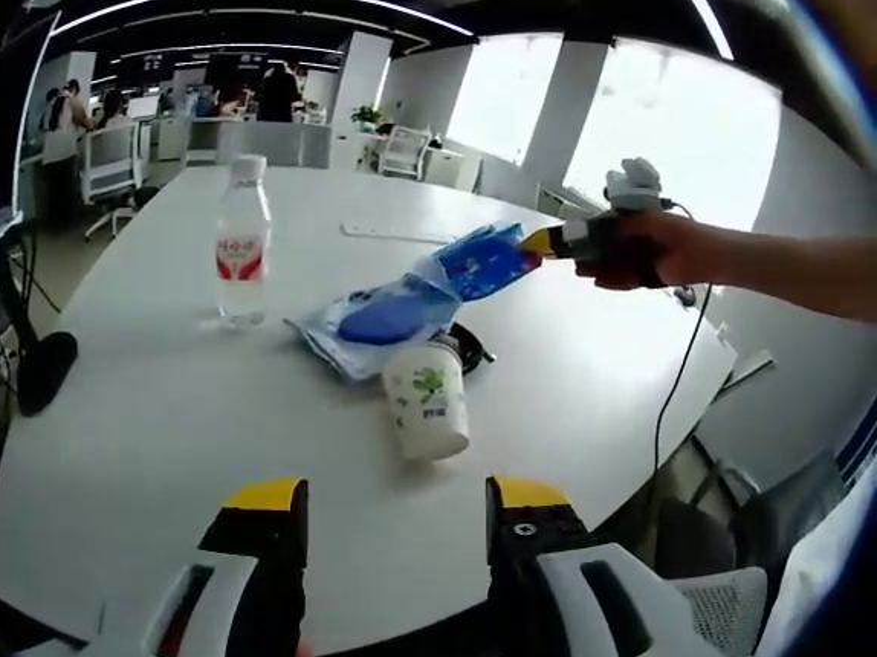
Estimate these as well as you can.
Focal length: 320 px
Input: i wonder if the white cup is wider than 4 cm
Write 1 for yes and 0 for no.
Output: 1
Input: How long is it, the white cup? Tell me briefly.
Output: About 9.1 cm, I think.
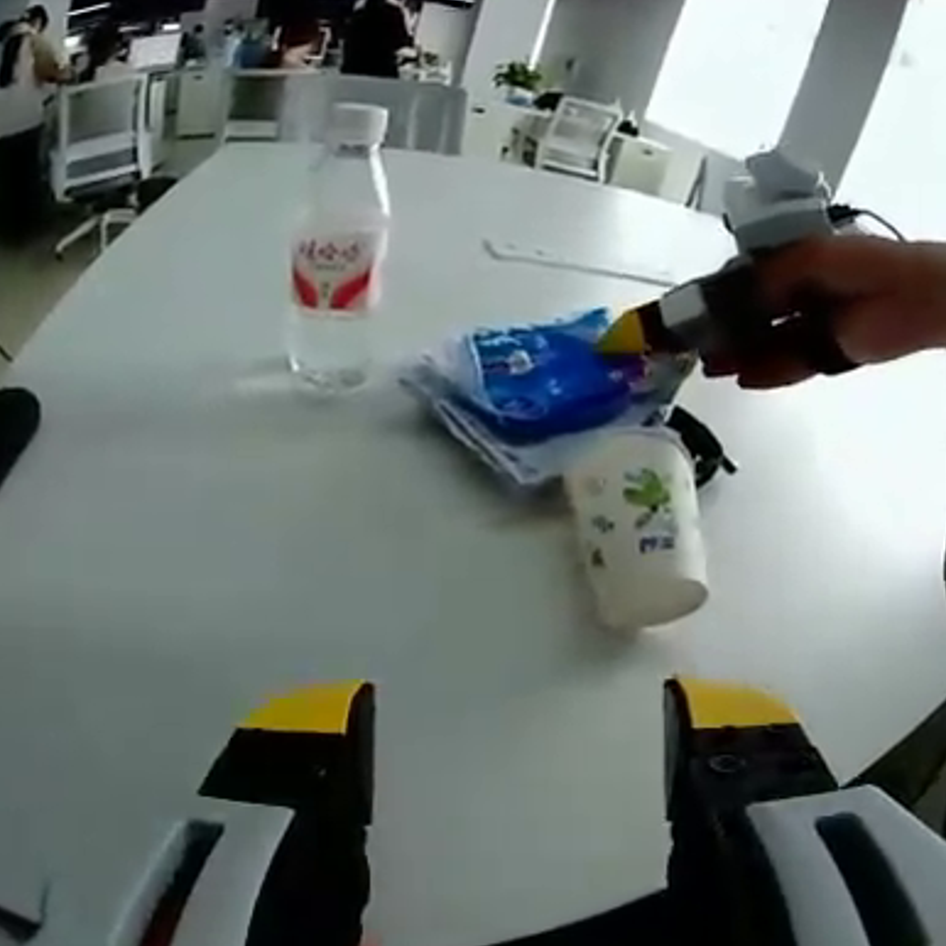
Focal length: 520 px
Input: i wonder if the paper cup is wider than 10 cm
Write 1 for yes and 0 for no.
Output: 0
Input: How long is it, the paper cup? Tell me briefly.
Output: About 9.1 cm, I think.
